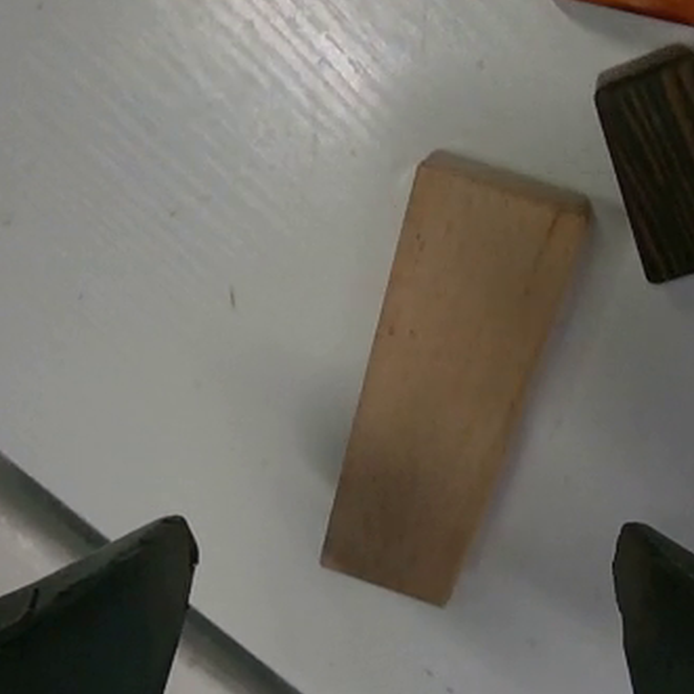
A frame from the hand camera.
- Would it be wrong to deny that the light tan bar is to the left of the dark brown block at x=669, y=164, from the camera's perspective?
Options: yes | no
- yes
- Would a right-to-left scan of this photo reach the dark brown block at x=669, y=164 before the light tan bar?
Options: yes | no
- yes
